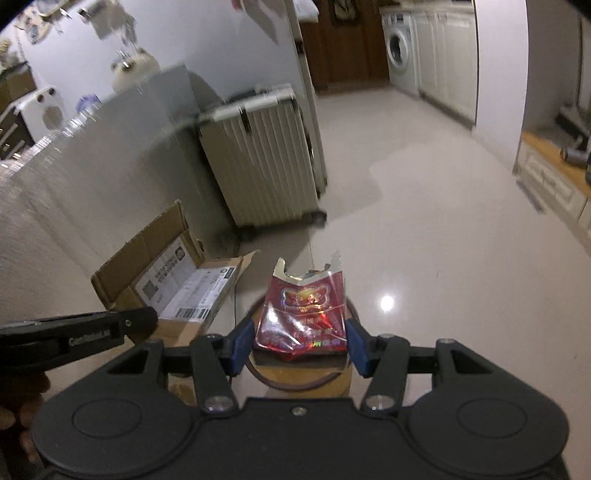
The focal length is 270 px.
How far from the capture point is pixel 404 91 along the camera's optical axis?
85.11 inches

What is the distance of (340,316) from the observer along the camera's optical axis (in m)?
0.139

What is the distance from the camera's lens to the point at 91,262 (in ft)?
1.024

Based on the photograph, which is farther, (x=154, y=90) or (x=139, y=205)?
(x=154, y=90)

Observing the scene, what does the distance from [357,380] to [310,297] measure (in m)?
0.613

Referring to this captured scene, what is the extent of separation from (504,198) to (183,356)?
136.8 centimetres

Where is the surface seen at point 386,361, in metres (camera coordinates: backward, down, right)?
(-0.078, 0.032, 0.026)

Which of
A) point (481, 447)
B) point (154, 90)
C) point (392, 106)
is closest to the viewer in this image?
point (481, 447)

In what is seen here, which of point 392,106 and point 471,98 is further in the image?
point 392,106

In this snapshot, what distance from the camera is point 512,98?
894mm

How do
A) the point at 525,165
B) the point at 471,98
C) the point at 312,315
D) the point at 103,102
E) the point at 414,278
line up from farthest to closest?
the point at 471,98 → the point at 525,165 → the point at 414,278 → the point at 103,102 → the point at 312,315

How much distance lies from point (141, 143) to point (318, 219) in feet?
2.395

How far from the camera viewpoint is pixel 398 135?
61.10 inches

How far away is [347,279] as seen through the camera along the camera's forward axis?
0.903 metres

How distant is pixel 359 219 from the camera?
1083mm

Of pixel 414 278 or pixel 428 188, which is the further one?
pixel 428 188

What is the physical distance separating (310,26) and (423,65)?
1.281 meters

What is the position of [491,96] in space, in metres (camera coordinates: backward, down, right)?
(-1.061, -0.892, 1.052)

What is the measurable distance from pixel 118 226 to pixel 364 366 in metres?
0.454

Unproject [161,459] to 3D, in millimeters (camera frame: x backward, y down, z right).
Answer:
(-34, 36, -25)

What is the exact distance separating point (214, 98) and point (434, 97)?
5.755 feet

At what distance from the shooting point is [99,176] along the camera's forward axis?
13.61 inches

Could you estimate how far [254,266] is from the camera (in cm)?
101.7
